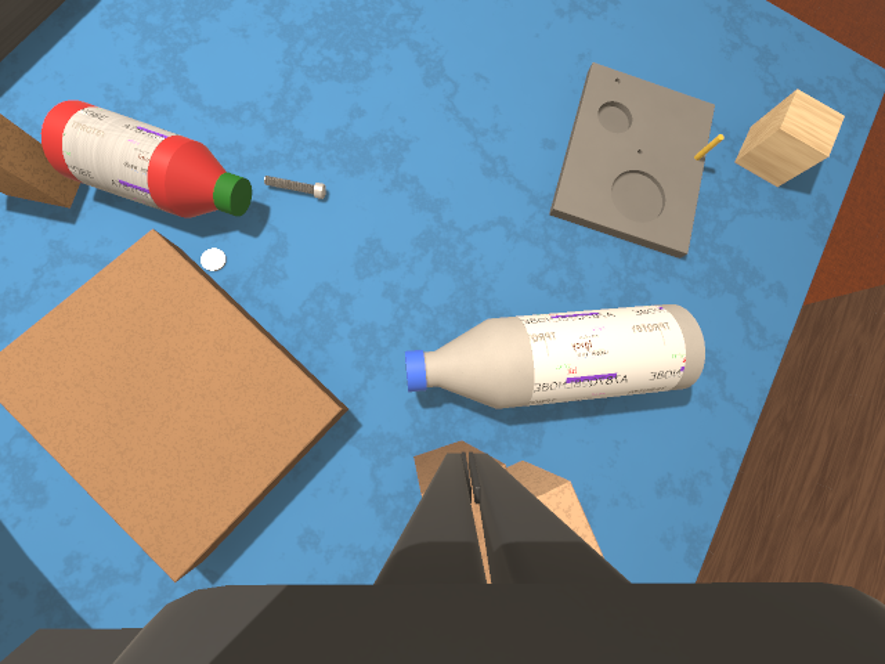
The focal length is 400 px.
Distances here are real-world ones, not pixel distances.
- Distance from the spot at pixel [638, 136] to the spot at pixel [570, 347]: 24.1 centimetres
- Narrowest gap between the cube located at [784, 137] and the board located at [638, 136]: 3.7 centimetres
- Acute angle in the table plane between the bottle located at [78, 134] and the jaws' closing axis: 18°
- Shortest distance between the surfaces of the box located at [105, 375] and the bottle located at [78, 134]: 1.9 centimetres
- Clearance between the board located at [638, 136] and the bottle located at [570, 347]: 6.8 centimetres
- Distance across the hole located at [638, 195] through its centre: 5.2 centimetres
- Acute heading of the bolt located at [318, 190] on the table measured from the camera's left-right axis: 9°
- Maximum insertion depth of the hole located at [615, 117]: 0.6 centimetres
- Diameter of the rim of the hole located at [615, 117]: 3.4 centimetres
